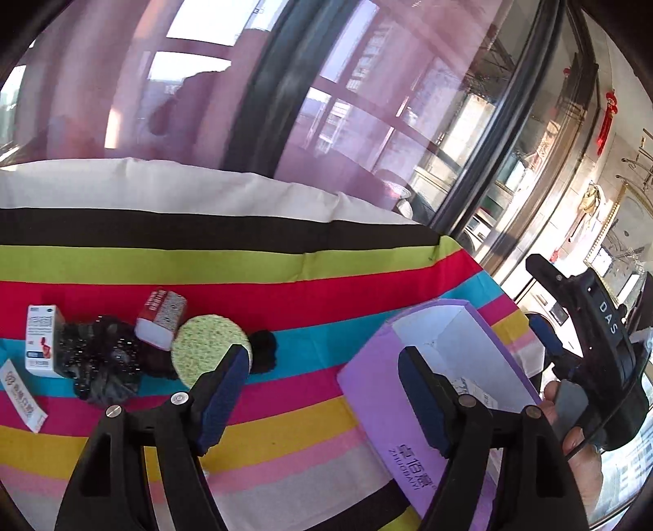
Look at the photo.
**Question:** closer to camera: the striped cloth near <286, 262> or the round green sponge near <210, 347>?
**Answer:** The round green sponge.

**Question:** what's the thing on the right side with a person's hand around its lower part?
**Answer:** a black handheld gripper device

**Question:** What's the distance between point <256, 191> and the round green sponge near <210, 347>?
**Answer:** 16cm.

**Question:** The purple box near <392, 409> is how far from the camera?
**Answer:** 22cm.

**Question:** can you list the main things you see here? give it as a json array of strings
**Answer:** ["striped cloth", "open box", "round pale green item", "small boxes", "black scrunchie-like item", "black gripper fingers", "hand", "window", "curtain"]

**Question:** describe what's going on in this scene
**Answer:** a fisheye view looks down on a colorful striped cloth next to a window with a sheer curtain. an open, empty-looking purple box sits near the gripper, with a few small packages, a fuzzy black item and a round pale green item to the left. on the right, a hand is holding another black gripper device.

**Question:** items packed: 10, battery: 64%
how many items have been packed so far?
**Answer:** 10 items have been packed so far.

